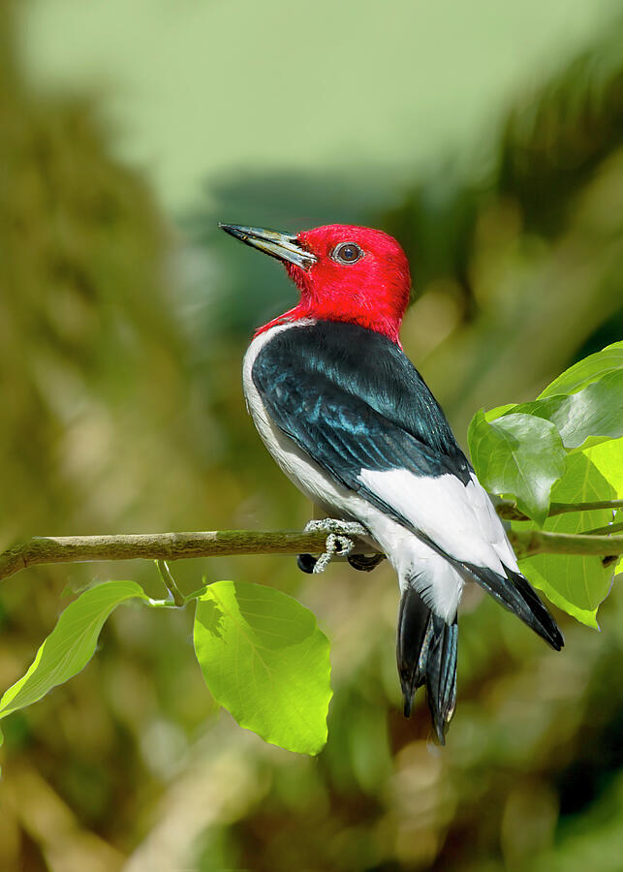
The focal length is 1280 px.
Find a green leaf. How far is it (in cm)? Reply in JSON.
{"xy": [264, 663], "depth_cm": 44.6}
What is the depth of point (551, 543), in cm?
43.8
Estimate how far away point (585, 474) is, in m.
0.47
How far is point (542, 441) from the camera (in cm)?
42.4
